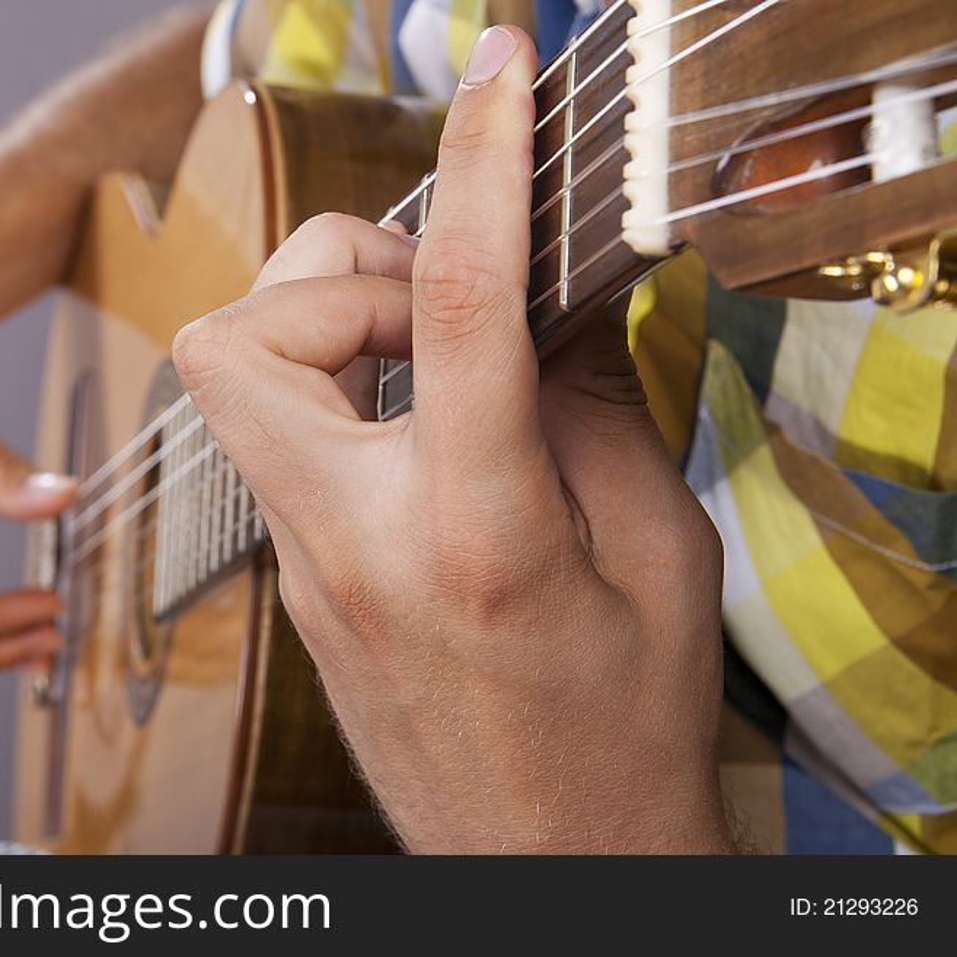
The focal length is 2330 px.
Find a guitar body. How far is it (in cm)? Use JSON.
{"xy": [232, 650], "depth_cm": 74.0}
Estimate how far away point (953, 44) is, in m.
0.47
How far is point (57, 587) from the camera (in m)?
0.99
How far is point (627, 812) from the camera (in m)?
0.57
